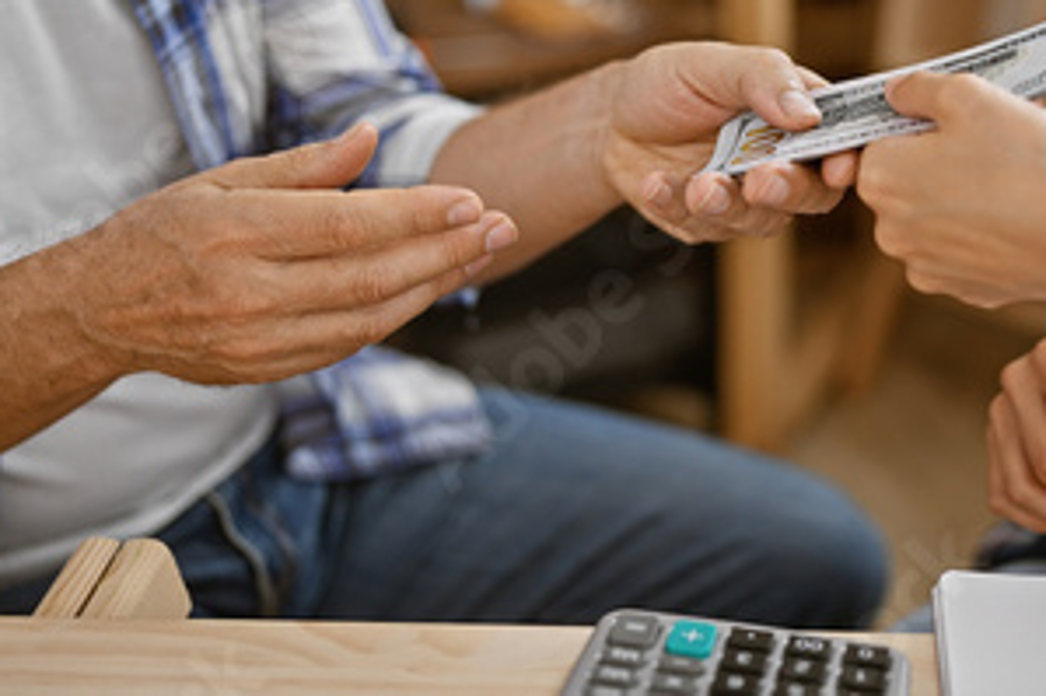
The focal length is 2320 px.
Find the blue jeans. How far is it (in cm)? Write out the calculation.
Location: (533, 536)
Edges: (1, 599), (869, 529)
Size in pixels = √((869 − 1)² + (599 − 529)²) = 871 px
True size ≈ 45.1 cm
Distance = focal length × true size / size in pixels = 2320 × 45.1 / 871 = 120.1 cm
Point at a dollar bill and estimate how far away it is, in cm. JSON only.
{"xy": [879, 120], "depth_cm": 91.8}
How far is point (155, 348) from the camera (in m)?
0.946
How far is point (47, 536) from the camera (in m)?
1.077
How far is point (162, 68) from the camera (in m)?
1.095
